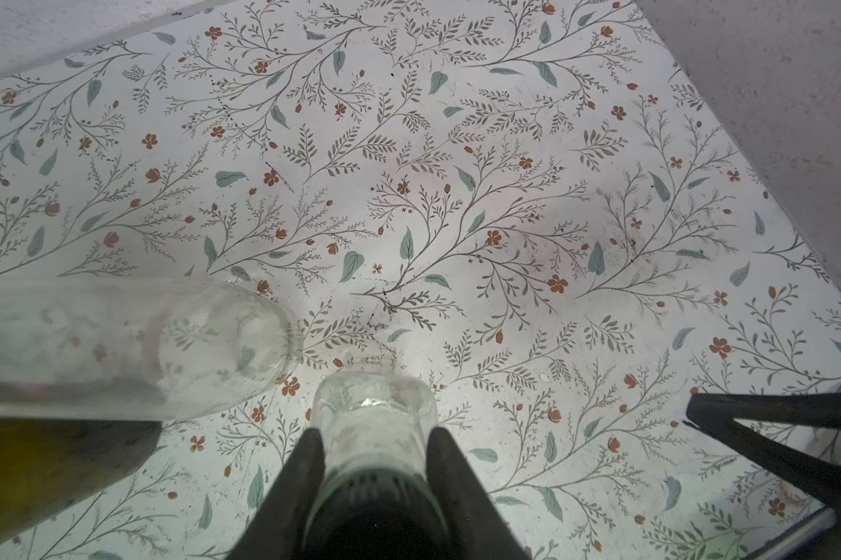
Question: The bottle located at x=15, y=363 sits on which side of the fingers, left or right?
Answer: left

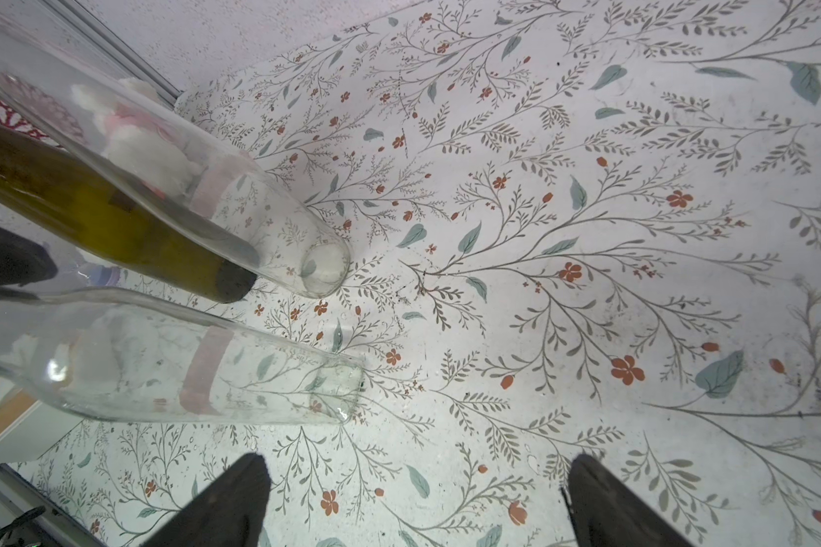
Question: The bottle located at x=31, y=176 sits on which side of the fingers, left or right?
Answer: left

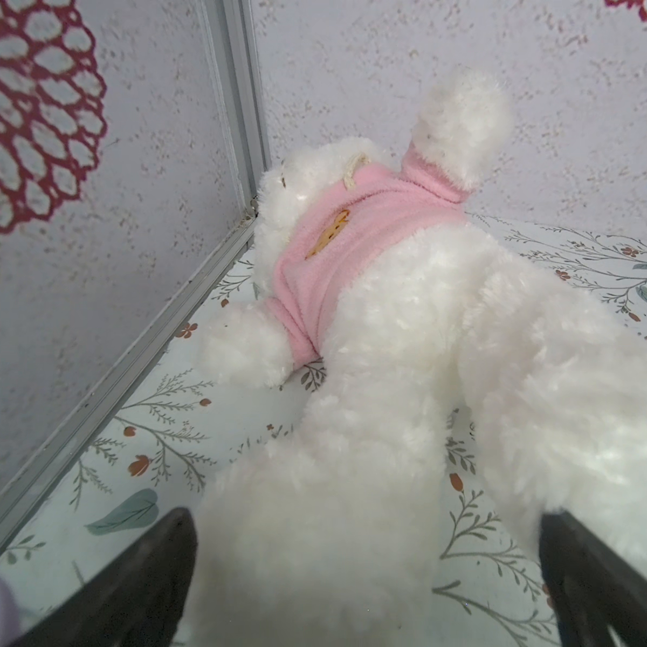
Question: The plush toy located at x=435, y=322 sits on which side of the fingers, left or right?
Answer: right

